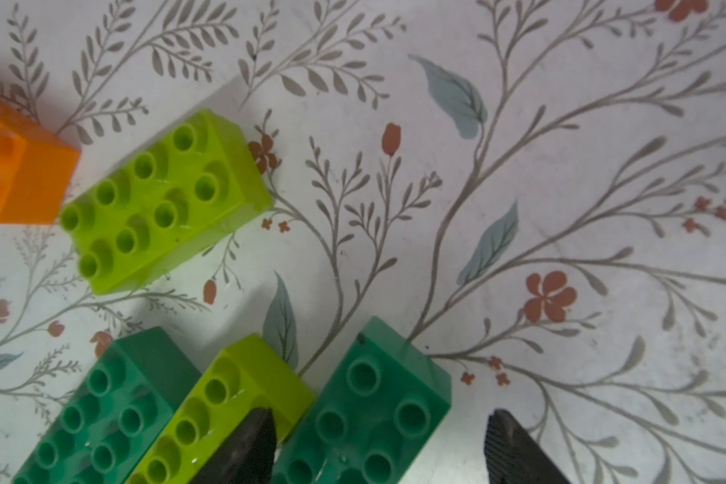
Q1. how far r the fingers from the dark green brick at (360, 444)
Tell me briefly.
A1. It measures 0.7 cm.

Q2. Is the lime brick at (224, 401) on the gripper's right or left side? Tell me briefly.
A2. The answer is left.

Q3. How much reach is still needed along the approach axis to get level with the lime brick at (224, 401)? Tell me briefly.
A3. 1.0 cm more.

